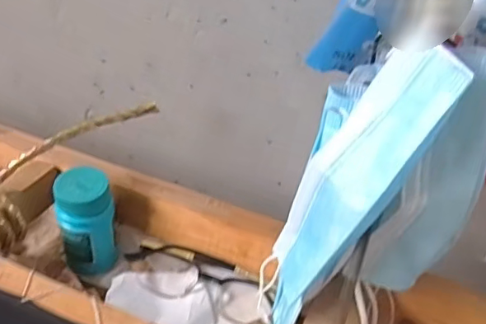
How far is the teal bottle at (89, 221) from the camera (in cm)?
45.7
